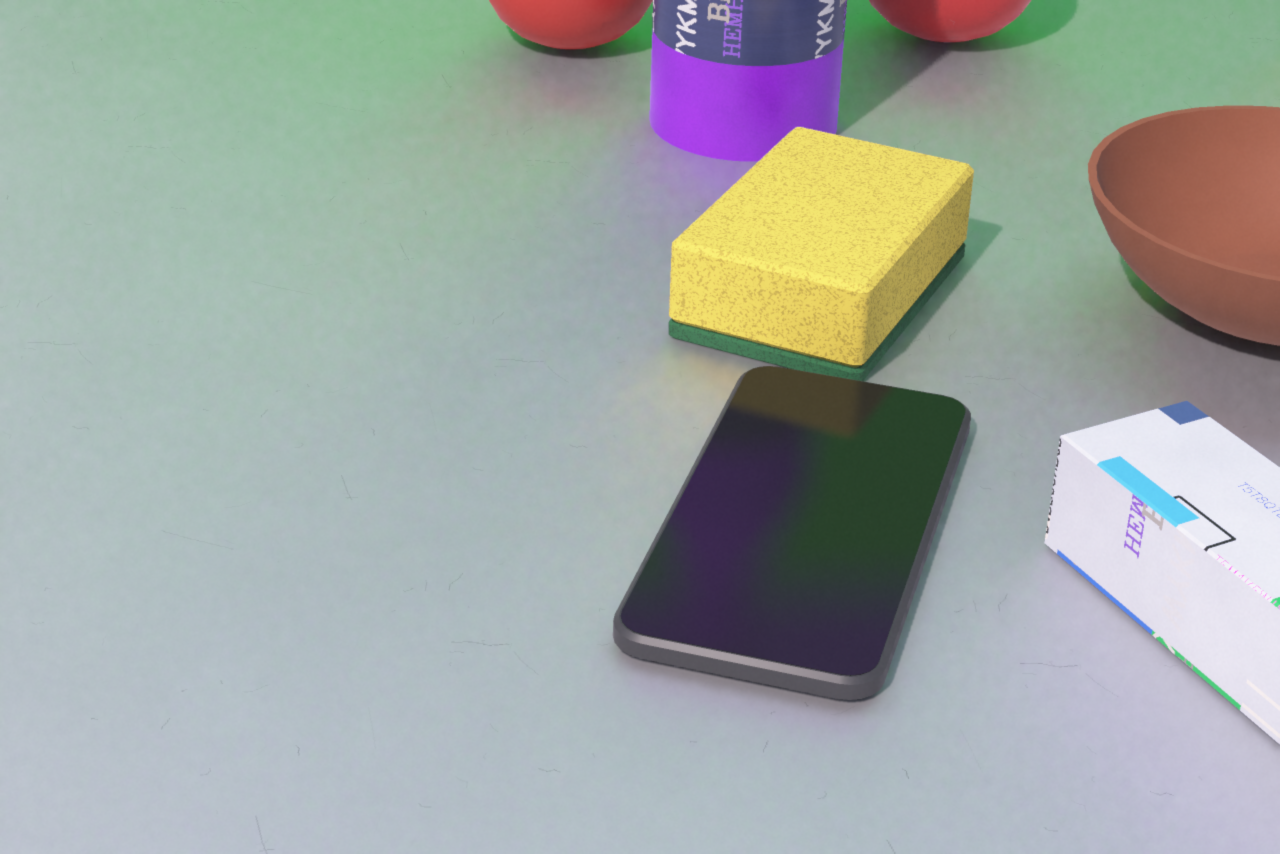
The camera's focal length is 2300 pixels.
Estimate the distance that separates the phone seen at column 798, row 534 and the spot at pixel column 307, row 389. Use a full sentence.
The Euclidean distance from the phone seen at column 798, row 534 to the spot at pixel column 307, row 389 measures 17.7 centimetres.
Estimate the distance that separates the spot at pixel column 790, row 23 and the sponge seen at column 820, row 253. Use a full sentence.
The Euclidean distance from the spot at pixel column 790, row 23 to the sponge seen at column 820, row 253 measures 15.2 centimetres.
Estimate the distance that separates the spot at pixel column 342, row 231 and the spot at pixel column 1126, row 485. Use a full sentence.
The Euclidean distance from the spot at pixel column 342, row 231 to the spot at pixel column 1126, row 485 measures 32.8 centimetres.
Estimate the distance that separates the spot at pixel column 391, row 237 and the spot at pixel column 853, row 383. Use a full sentence.
The Euclidean distance from the spot at pixel column 391, row 237 to the spot at pixel column 853, row 383 measures 19.4 centimetres.
Depth reading at the sponge seen at column 820, row 253? Use a full sentence.
The range from the camera to the sponge seen at column 820, row 253 is 75.2 centimetres.
Estimate how far from the lens the phone seen at column 798, row 534 is. Use a full sentence.
The image puts the phone seen at column 798, row 534 at a depth of 66.2 centimetres.
